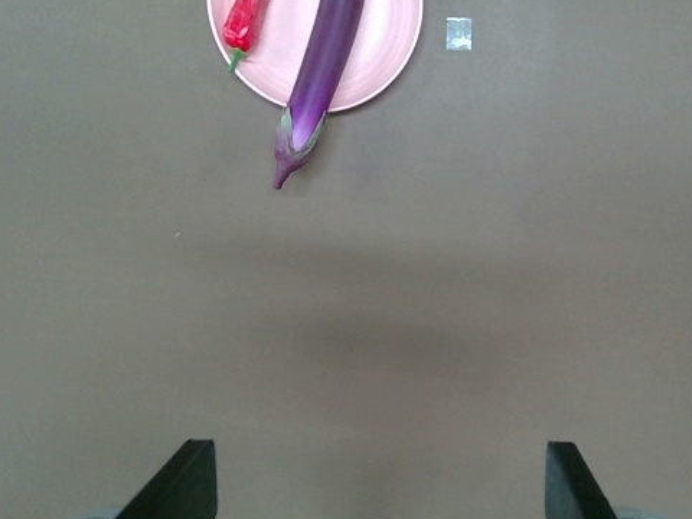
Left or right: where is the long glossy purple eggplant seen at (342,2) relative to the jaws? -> left
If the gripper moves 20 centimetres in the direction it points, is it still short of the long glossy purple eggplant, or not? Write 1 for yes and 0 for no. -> 1
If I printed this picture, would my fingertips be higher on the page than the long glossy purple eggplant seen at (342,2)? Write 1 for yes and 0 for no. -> 0
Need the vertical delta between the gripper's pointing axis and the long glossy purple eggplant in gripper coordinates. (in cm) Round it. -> up by 24 centimetres
